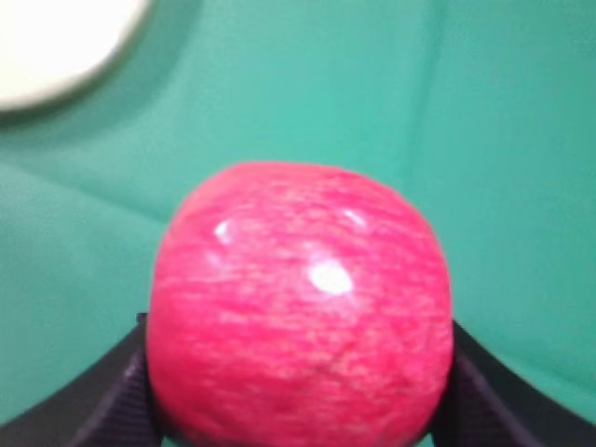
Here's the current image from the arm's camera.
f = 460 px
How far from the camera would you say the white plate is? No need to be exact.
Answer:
25 cm
